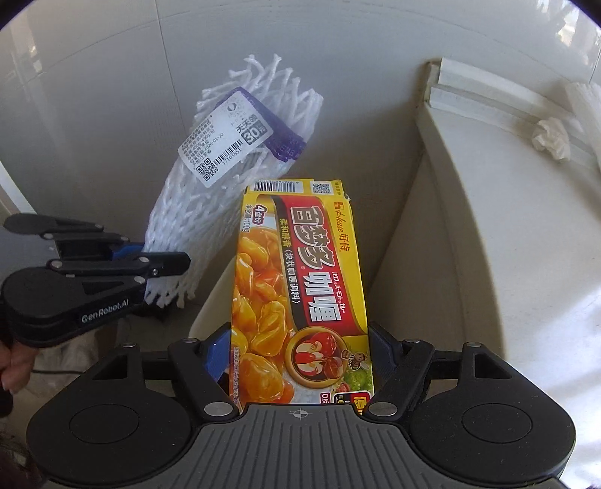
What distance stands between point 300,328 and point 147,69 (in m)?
0.371

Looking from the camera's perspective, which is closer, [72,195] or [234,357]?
[234,357]

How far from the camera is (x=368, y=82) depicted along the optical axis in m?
0.273

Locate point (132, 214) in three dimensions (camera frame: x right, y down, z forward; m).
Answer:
(-0.359, -0.099, 0.516)

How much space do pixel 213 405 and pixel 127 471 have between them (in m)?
0.028

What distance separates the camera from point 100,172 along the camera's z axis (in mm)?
420

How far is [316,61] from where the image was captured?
0.257m

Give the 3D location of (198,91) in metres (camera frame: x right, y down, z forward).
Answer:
(-0.133, -0.217, 0.301)

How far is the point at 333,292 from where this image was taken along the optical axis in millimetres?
124

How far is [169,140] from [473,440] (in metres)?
0.459

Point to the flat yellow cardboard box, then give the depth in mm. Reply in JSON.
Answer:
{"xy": [301, 282], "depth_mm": 125}

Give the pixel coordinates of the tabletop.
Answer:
[507, 245]

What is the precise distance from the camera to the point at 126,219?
0.528 m

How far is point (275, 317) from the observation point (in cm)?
11.6

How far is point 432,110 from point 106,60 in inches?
16.85

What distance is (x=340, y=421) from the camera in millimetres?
54

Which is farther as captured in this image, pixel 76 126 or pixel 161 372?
pixel 76 126

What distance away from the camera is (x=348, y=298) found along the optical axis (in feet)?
0.403

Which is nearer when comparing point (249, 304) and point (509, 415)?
point (509, 415)
